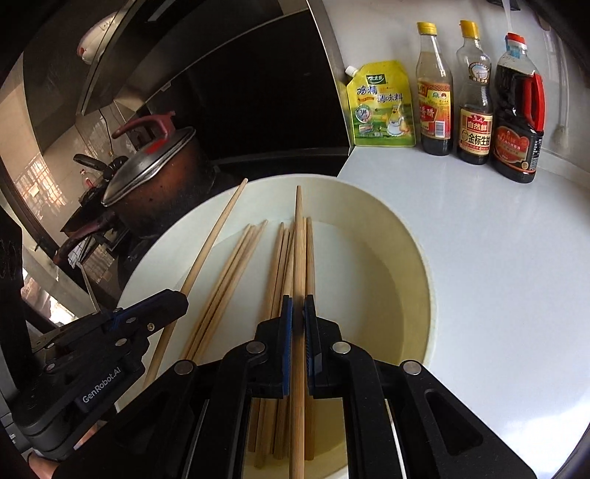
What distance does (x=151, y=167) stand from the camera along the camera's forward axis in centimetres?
22.6

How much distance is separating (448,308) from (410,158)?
0.920 feet

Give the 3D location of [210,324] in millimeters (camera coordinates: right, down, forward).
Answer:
(-84, 71, 204)

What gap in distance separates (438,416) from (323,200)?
214 millimetres

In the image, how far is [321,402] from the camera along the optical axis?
0.132m

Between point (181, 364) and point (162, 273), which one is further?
point (162, 273)

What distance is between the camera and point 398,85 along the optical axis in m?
0.301

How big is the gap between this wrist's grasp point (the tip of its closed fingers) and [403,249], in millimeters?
88

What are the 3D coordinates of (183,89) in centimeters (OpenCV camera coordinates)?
(-28.8, -41.6, 41.5)

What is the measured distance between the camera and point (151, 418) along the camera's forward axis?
0.149 feet

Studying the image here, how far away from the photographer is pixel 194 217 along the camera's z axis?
0.257m

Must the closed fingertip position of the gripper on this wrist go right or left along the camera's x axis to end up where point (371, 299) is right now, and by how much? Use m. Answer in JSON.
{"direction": "right", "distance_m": 0.061}

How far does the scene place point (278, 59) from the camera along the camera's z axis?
0.297 metres

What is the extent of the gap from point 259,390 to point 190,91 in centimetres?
62.2

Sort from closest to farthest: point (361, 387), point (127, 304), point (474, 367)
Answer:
point (361, 387)
point (474, 367)
point (127, 304)

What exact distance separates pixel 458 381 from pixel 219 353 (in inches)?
8.31

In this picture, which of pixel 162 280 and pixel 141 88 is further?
pixel 141 88

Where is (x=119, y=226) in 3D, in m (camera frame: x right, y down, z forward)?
(-0.573, -0.083, 0.568)

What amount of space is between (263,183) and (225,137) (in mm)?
368

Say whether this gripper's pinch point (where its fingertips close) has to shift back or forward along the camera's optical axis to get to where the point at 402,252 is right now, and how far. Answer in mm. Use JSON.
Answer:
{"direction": "forward", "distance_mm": 24}

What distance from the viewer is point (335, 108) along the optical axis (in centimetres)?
34.3

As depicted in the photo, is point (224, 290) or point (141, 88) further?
point (141, 88)

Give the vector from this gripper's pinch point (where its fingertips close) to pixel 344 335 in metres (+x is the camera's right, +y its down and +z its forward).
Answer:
(0.037, 0.029, 0.037)

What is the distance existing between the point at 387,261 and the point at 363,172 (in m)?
0.211

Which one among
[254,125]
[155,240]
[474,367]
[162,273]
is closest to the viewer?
[474,367]

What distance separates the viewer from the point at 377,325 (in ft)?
0.533

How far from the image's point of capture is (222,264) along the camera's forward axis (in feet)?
0.851
